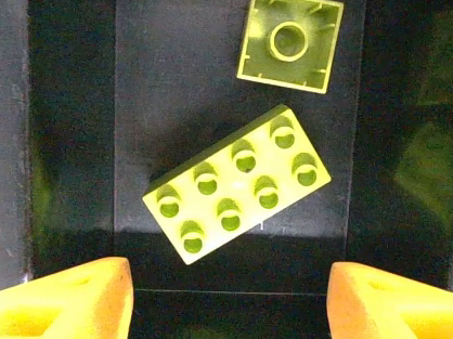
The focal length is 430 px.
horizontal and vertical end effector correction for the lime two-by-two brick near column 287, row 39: Right by 2.0 cm, then up by 3.2 cm.
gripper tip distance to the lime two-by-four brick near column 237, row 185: 6.3 cm.
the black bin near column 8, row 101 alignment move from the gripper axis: Left by 5.1 cm, then up by 3.5 cm.
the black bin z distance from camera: 9.6 cm.
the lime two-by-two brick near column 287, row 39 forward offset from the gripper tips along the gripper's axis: 8.3 cm.
